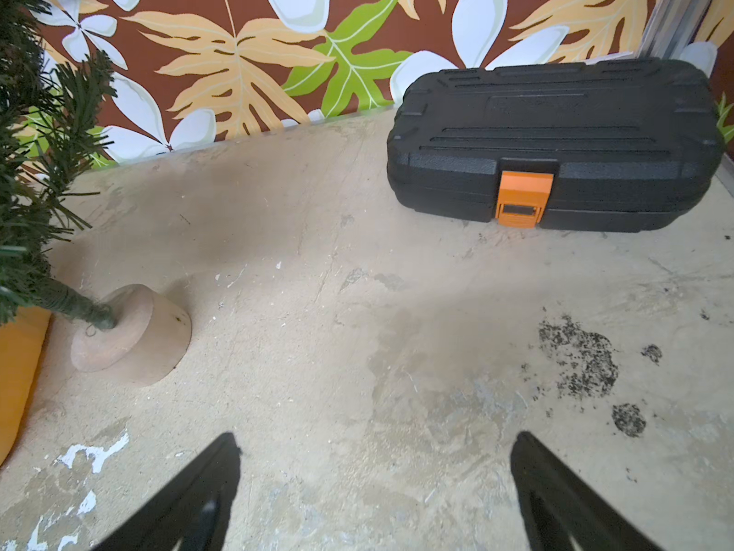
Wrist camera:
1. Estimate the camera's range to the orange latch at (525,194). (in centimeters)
24.3
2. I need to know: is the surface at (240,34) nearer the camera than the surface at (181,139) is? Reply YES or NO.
YES
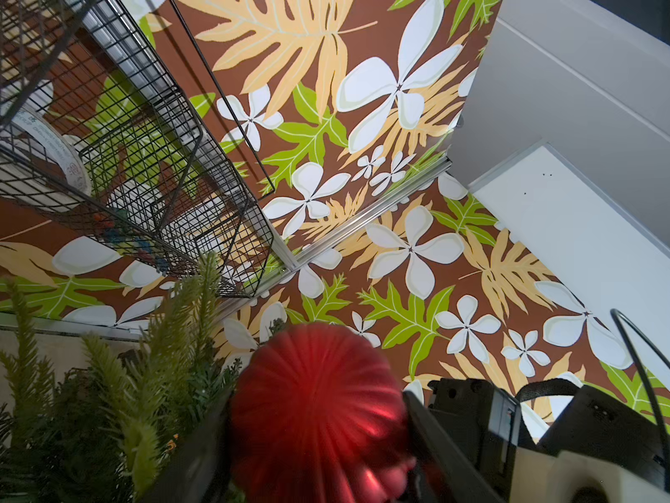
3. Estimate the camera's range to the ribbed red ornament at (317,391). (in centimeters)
7.3
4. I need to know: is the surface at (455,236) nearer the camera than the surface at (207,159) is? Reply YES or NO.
NO
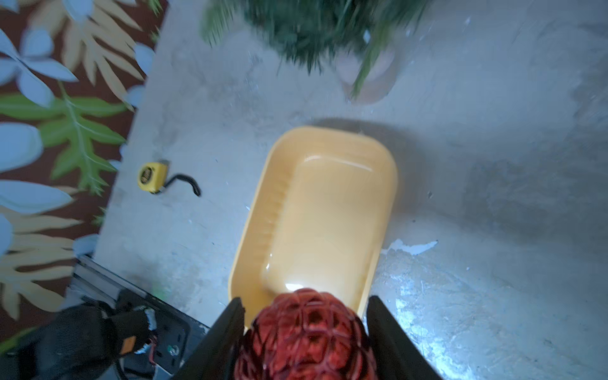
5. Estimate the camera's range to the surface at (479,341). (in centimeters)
22.2
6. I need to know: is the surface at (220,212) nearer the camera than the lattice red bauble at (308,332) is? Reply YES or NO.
NO
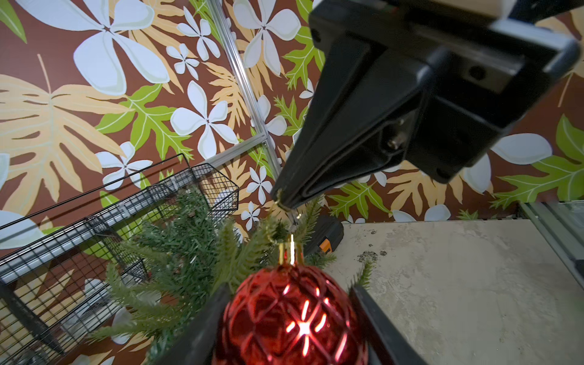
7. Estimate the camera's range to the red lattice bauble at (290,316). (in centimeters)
6.2
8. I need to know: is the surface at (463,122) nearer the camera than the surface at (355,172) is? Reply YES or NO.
YES
